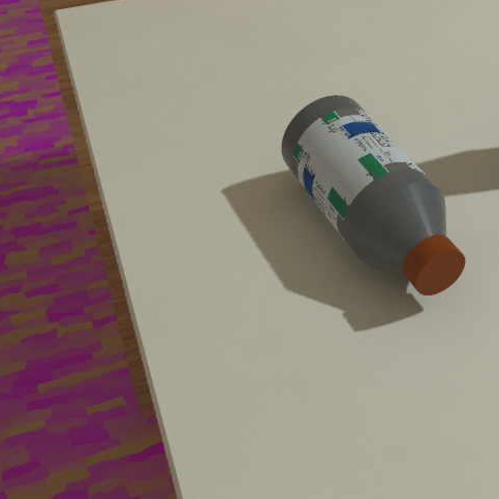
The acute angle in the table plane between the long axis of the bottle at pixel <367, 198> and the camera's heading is 20°.
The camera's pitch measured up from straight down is 46°.
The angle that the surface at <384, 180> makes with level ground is 12°.
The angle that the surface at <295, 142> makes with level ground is 62°.
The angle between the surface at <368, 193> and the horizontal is 35°.
